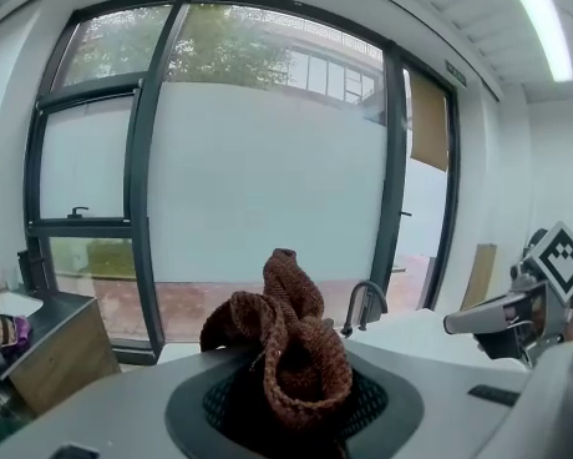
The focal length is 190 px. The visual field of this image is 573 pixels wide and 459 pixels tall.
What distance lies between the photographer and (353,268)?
4.395 feet

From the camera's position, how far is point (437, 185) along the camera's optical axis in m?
1.469

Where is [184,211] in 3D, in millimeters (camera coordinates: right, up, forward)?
(-572, 110, 994)

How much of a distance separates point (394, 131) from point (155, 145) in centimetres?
157.8

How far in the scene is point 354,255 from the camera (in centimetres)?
132.3

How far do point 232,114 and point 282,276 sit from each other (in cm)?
116.1

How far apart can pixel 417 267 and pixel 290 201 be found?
1462 mm

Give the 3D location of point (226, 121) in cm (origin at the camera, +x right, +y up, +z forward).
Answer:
(-34.0, 62.0, 98.6)

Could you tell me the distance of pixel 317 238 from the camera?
122.7 centimetres

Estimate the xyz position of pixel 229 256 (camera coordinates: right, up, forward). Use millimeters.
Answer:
(-341, -158, 1093)

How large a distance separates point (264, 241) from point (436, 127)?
185.8cm

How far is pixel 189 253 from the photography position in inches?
40.52

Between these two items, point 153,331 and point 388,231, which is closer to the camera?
point 153,331

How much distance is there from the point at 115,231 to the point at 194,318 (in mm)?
728

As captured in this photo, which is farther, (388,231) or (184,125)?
(388,231)

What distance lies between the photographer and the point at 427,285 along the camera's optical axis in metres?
1.674

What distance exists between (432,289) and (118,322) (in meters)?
2.795

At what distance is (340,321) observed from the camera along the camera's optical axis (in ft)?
4.552

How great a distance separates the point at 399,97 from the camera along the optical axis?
47.38 inches

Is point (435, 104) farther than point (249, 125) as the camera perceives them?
Yes

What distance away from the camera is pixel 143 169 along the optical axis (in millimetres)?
860
